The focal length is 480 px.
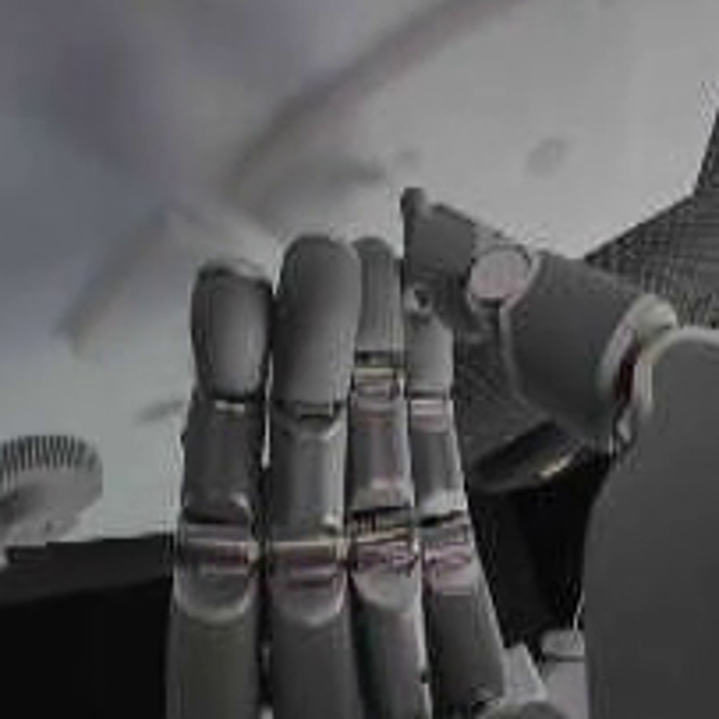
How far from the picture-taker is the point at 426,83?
111 mm

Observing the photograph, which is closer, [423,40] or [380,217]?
[423,40]

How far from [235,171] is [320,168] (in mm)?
22

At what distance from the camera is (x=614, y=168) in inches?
6.65

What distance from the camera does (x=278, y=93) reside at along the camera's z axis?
0.11m

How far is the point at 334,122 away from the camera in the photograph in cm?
11.4

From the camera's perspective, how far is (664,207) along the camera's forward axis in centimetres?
21.2

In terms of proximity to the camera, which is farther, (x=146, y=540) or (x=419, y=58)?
(x=146, y=540)

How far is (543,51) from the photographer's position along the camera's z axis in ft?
0.36

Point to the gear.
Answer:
[30, 483]

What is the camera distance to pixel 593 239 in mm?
219

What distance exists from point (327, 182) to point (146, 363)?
0.289 ft

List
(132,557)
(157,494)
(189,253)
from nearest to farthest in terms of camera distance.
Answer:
(189,253) → (157,494) → (132,557)

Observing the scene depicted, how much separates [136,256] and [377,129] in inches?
2.81

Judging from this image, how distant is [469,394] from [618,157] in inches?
8.93

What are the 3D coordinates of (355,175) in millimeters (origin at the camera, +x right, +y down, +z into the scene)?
(-2, -41, 132)

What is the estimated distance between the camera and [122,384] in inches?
6.89

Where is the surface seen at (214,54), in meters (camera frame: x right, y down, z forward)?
(-0.033, -0.051, 0.095)
